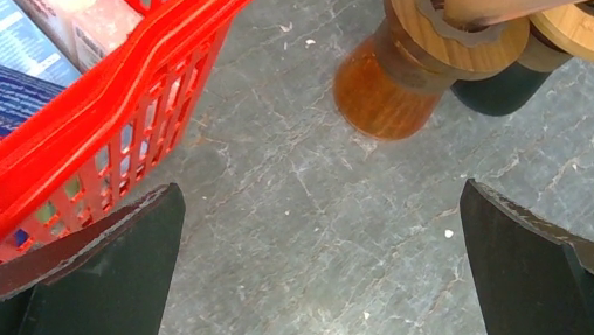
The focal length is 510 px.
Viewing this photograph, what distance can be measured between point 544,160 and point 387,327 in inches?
8.70

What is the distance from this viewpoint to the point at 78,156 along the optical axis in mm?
144

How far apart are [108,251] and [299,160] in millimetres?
309

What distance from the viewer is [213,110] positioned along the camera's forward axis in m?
0.404

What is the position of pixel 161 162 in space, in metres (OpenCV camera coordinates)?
(-0.099, -0.004, 0.382)

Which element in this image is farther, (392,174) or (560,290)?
(392,174)

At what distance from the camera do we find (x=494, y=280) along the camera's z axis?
12.0cm

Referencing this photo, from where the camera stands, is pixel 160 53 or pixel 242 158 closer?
pixel 160 53

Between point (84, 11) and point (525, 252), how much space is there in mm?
253

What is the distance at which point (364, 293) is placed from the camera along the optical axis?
1.265 feet

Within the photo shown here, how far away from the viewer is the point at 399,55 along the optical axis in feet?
1.063

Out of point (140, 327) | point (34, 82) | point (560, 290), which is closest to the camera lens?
point (560, 290)

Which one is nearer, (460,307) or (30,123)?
(30,123)

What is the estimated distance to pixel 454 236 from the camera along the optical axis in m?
0.416

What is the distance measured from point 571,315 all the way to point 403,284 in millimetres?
321

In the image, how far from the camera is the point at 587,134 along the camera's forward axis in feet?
1.577

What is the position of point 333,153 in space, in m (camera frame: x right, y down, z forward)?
(0.031, -0.012, 0.415)

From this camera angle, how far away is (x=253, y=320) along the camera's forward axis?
0.363m

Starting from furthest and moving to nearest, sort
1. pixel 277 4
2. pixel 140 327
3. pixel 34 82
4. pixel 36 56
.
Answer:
pixel 277 4
pixel 36 56
pixel 34 82
pixel 140 327

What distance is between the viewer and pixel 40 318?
0.257 ft

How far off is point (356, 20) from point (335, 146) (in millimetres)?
130

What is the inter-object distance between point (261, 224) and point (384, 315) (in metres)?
0.115

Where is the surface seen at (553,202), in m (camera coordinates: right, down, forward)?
(0.234, 0.032, 0.448)
